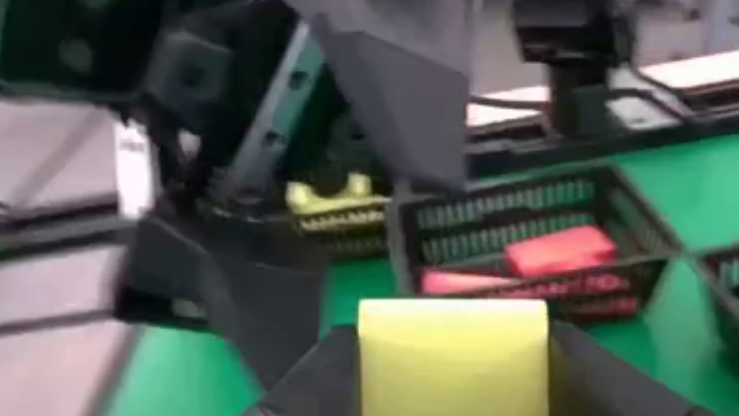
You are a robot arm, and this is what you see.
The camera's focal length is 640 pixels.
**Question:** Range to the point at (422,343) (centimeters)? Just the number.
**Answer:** 9.2

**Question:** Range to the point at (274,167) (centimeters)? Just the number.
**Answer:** 18.6

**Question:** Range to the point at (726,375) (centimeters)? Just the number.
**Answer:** 31.0

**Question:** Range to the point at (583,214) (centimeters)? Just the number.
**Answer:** 42.2

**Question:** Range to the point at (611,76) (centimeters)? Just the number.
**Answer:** 51.0

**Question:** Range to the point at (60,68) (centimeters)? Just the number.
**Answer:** 16.1

